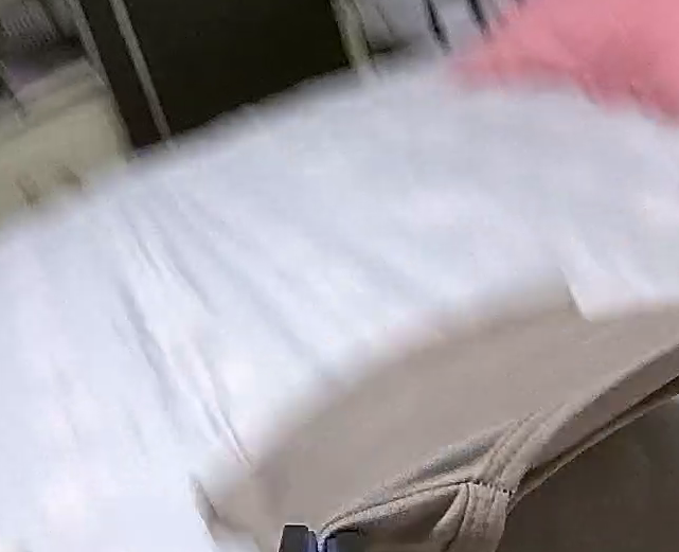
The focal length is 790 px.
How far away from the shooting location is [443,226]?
91.2 cm

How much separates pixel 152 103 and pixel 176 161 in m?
1.027

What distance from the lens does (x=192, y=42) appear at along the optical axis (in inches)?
95.27

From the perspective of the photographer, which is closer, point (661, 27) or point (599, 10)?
point (661, 27)

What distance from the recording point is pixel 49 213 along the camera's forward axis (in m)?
1.472

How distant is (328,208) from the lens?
41.62 inches

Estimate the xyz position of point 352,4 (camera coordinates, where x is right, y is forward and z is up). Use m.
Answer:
(0.040, 2.301, 0.822)

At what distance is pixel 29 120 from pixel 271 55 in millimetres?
810

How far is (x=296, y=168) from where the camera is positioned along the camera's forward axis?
1.247 meters

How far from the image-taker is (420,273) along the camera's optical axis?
81.9cm

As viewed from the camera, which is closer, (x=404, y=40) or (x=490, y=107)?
(x=490, y=107)

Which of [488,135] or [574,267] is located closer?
[574,267]

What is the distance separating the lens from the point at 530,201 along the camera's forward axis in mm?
905

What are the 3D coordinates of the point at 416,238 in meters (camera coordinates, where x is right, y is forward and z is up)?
(0.088, 0.900, 0.043)

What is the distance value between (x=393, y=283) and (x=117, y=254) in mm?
498

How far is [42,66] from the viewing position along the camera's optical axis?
2.418 metres

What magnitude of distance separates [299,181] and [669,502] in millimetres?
833
